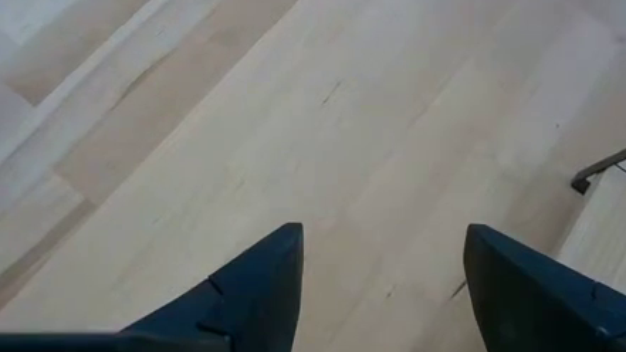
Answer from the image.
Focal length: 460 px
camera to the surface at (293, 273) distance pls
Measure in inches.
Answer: That's 3.7 inches.
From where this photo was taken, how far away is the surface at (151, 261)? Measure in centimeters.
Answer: Approximately 33.5 centimeters.
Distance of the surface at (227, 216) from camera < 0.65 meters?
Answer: Yep
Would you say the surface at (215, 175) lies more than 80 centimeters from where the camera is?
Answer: Nope
